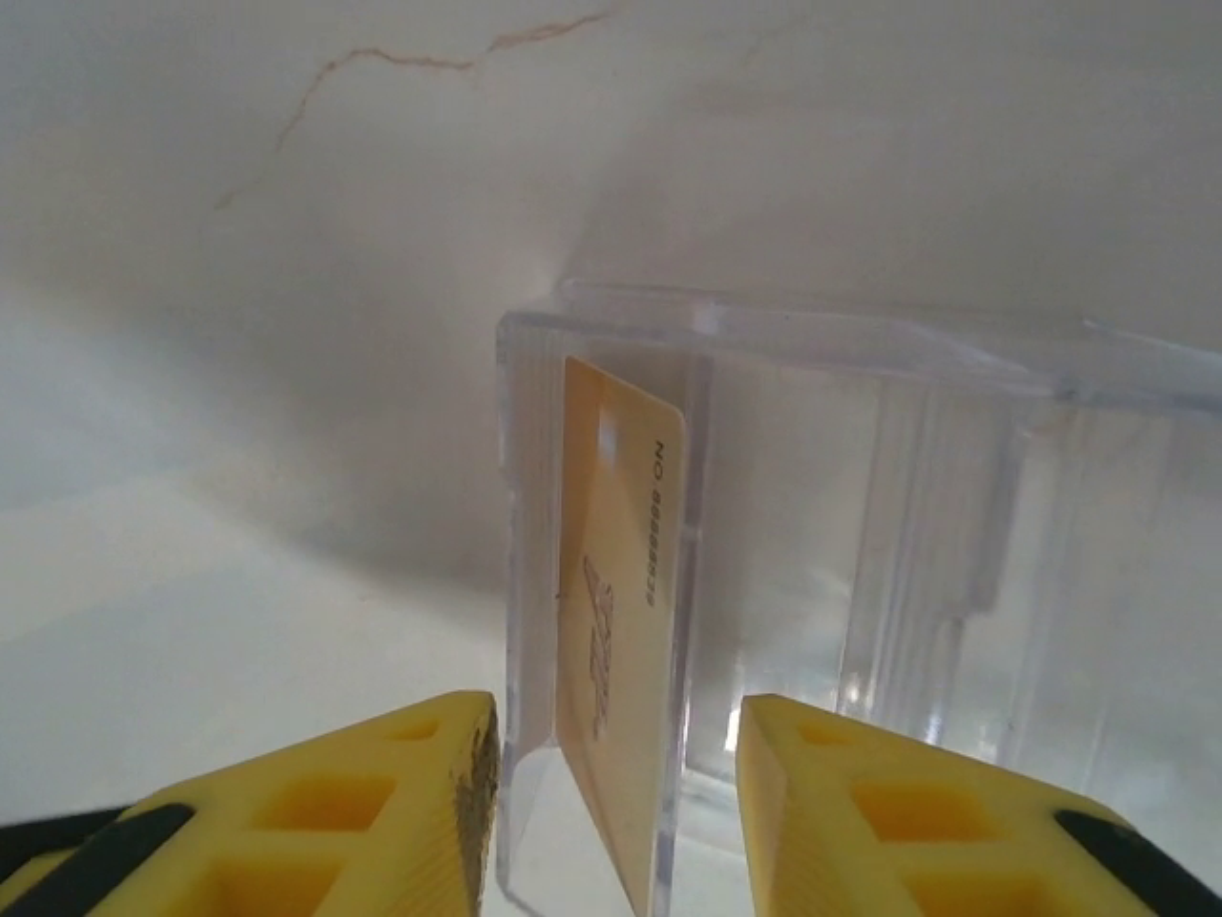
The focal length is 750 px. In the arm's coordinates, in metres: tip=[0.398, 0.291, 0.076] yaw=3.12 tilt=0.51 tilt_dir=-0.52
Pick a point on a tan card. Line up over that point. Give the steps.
Tan card: pixel (621, 495)
Going straight down, the gripper lands at: (674, 661)
Error right in the picture ≈ -0.012 m
Error up in the picture ≈ 0.022 m
Picture right, in the arm's axes = (cos(yaw), sin(yaw)) = (cos(3.12), sin(3.12)) = (-1.000, 0.022)
Picture up, in the arm's axes = (-sin(yaw), cos(yaw)) = (-0.022, -1.000)
Move = error right × picture right + error up × picture up = -0.012 × (-1.000, 0.022) + 0.022 × (-0.022, -1.000) = (0.012, -0.022) m
Goal = tip + move = (0.398, 0.291) + (0.012, -0.022) = (0.410, 0.269) m
Length of the move = √(0.012² + (-0.022)²) = 0.025 m
Lined up before the move (within 0.02 m)? 0.025 ≥ 0.02, so no
